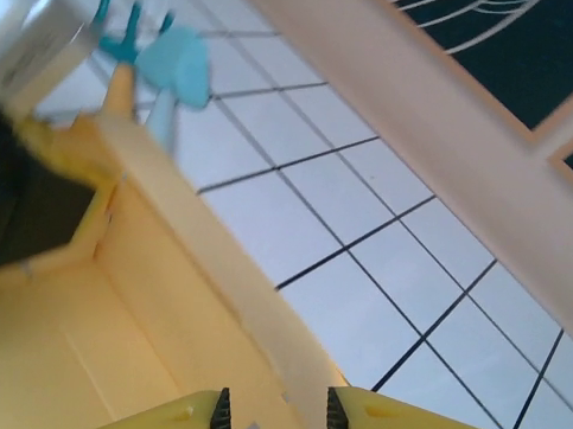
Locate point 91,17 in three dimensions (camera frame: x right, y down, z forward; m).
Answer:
(-0.189, -0.191, 0.456)

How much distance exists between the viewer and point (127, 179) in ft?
0.64

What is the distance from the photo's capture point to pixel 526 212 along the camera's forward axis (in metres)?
0.54

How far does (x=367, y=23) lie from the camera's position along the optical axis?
60.4 centimetres

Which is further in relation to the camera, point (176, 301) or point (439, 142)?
point (439, 142)

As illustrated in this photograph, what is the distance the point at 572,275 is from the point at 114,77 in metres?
0.51

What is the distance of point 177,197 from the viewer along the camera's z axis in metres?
0.20

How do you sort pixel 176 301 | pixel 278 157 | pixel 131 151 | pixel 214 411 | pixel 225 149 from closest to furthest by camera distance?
1. pixel 214 411
2. pixel 131 151
3. pixel 176 301
4. pixel 225 149
5. pixel 278 157

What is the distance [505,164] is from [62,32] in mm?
509

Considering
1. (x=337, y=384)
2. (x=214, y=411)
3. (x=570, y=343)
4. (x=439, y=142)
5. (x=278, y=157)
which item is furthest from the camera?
(x=439, y=142)

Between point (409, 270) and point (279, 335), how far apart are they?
28.8cm

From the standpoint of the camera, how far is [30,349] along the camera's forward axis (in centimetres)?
23.0

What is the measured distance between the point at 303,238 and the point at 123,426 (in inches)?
12.97

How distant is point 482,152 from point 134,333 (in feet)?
1.48

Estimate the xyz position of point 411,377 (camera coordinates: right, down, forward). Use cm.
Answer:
(9.5, 12.5, 35.4)

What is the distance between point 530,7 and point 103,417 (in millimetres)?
534

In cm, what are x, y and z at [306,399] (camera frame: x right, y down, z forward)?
(0.7, 6.8, 16.7)

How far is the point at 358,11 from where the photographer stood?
0.61m

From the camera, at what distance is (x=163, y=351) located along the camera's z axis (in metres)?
0.25

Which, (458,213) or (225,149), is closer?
(225,149)

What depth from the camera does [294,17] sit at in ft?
2.19

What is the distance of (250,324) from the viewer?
17.8cm

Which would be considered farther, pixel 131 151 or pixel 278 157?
pixel 278 157
